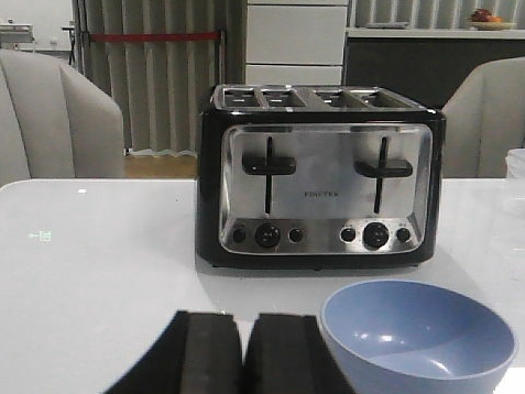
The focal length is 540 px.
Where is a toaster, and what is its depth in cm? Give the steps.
Position in the image: (320, 176)
Endpoints: (198, 176), (440, 176)
Apparent size = 440 - 198 = 242 px
Physical size ~ 24.9 cm
Depth = focal length * physical size / apparent size = 540 * 24.9 / 242 = 55.6 cm
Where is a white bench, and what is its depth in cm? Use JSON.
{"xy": [57, 276], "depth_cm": 57.4}
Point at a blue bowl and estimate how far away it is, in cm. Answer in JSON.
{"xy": [416, 346], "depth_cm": 44.2}
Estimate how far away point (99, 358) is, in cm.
43.8
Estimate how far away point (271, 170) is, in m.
0.521
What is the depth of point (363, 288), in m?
0.445
